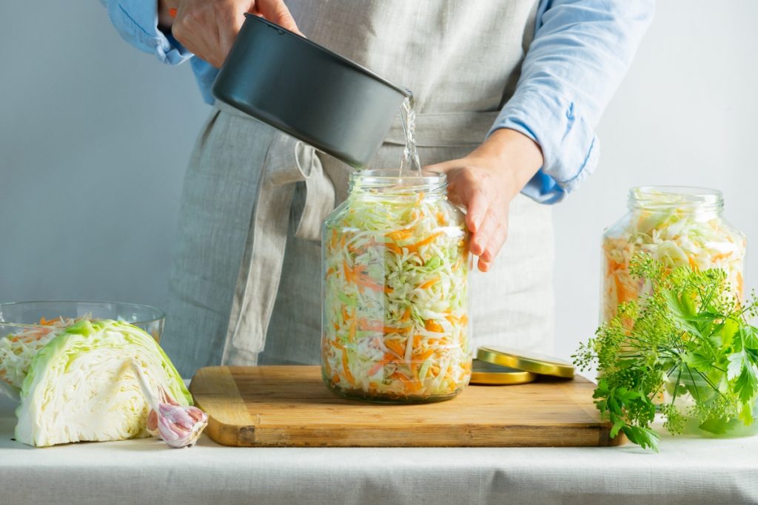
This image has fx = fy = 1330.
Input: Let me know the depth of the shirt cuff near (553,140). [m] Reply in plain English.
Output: I'd estimate 1.47 m.
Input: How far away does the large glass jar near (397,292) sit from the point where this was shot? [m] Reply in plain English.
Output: 1.20 m or so.
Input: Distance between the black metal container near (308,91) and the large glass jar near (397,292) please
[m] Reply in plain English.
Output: Estimated: 0.20 m.
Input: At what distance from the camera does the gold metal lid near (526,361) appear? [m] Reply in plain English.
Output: Roughly 1.34 m.
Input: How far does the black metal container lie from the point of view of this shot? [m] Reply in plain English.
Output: Looks like 1.12 m.
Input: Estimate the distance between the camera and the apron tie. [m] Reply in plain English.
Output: It's 1.58 m away.
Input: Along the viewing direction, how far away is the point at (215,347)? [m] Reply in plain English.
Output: Roughly 1.65 m from the viewpoint.
